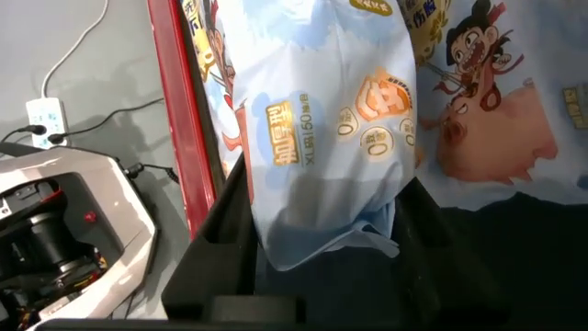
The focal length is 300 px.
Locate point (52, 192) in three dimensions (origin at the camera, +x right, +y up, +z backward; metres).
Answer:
(-0.640, -0.073, -0.790)

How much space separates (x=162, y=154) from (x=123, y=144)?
137 millimetres

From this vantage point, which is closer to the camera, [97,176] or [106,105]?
[97,176]

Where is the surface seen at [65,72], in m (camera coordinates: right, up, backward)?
(-0.825, 0.338, -1.076)

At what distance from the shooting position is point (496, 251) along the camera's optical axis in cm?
21.6

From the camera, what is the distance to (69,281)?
2.613ft

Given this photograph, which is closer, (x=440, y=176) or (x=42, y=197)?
(x=440, y=176)

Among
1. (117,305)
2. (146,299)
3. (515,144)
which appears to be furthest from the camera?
(146,299)

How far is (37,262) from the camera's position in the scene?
2.549 feet

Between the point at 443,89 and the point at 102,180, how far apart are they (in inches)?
34.83

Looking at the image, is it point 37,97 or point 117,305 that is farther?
point 37,97

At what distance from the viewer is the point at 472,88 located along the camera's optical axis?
0.148 m

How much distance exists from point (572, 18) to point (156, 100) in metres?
1.184

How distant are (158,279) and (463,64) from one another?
1140 millimetres

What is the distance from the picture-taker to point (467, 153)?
152 millimetres

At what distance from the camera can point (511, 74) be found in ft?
0.423

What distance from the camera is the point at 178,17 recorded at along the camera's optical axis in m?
0.222

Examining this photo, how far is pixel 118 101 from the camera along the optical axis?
108.9 centimetres

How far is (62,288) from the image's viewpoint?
31.12 inches

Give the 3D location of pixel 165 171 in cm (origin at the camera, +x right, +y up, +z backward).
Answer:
(-46.1, -2.3, -108.3)

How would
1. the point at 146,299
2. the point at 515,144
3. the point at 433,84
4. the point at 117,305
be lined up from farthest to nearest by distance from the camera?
the point at 146,299 → the point at 117,305 → the point at 433,84 → the point at 515,144

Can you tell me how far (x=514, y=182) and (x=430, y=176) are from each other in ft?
0.163

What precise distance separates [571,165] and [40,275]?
3.428ft
